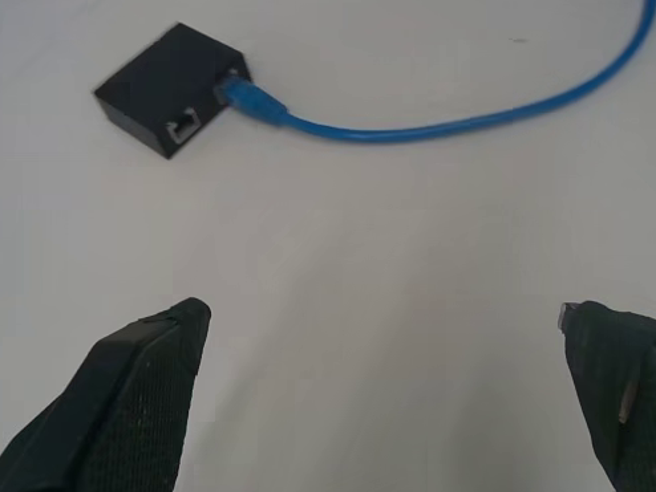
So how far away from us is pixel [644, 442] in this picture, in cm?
7.0 cm
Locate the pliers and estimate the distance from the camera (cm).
I can't see the pliers here.
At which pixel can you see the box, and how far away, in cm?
[174, 89], 22.9 cm
